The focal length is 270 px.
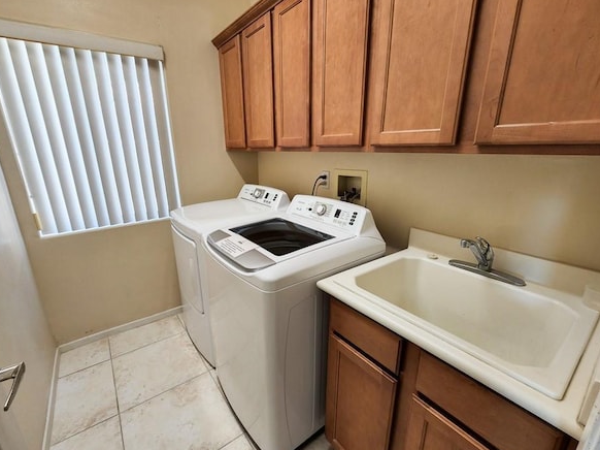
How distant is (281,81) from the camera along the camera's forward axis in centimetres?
152

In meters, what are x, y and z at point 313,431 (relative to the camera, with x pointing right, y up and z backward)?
(0.07, -1.04, -1.36)

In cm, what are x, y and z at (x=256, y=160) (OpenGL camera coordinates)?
(-42, 61, -254)

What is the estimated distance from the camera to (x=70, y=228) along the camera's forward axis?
1.83m

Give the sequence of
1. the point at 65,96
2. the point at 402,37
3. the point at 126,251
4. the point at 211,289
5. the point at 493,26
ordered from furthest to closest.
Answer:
the point at 126,251 > the point at 65,96 > the point at 211,289 > the point at 402,37 > the point at 493,26

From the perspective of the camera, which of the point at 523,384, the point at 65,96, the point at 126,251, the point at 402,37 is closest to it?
the point at 523,384

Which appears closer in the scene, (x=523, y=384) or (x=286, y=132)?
(x=523, y=384)

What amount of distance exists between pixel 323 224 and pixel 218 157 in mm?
1288

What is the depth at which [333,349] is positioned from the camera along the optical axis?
1117 mm

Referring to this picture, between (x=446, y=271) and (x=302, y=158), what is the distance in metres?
1.24

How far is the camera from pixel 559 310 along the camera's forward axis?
0.92 metres

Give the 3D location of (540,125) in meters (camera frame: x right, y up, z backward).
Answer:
(0.62, 0.26, -0.72)

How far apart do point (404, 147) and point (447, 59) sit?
30 centimetres

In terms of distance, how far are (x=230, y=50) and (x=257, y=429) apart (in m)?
2.35

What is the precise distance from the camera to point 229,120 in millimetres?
2151

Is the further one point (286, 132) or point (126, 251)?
point (126, 251)

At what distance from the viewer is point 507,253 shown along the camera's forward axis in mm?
1113

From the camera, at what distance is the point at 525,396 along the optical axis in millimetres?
583

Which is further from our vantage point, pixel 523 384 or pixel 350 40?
pixel 350 40

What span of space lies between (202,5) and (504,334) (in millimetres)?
2713

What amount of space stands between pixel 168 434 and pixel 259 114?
1.92 meters

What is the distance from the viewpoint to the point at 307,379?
1224mm

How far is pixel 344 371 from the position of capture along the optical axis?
108 cm
